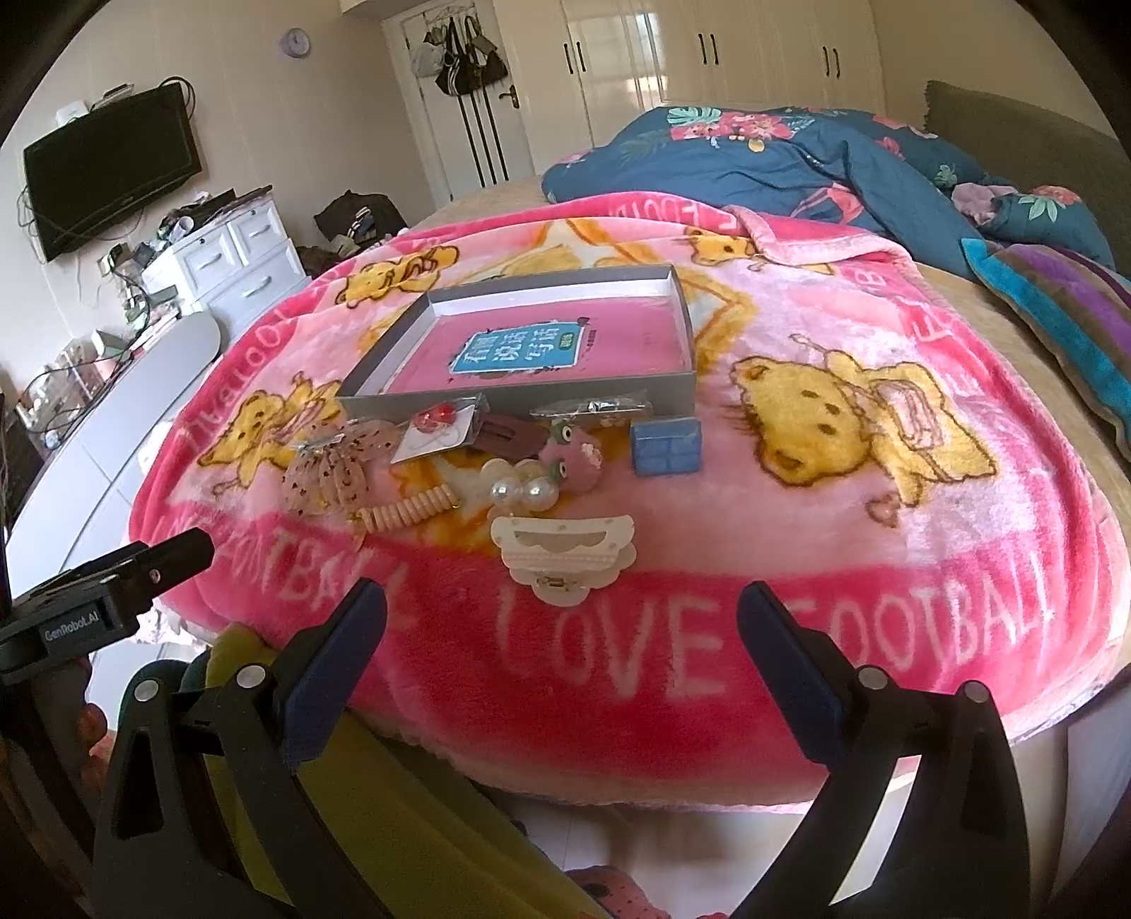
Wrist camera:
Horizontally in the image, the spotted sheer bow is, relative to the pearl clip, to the left.
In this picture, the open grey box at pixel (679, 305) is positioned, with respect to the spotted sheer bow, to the right.
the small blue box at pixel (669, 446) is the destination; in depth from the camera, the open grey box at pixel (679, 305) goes closer
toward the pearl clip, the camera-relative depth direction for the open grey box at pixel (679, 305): closer
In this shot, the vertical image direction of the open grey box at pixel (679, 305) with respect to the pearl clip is up.
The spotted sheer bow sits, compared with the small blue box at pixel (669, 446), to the left in the photo.
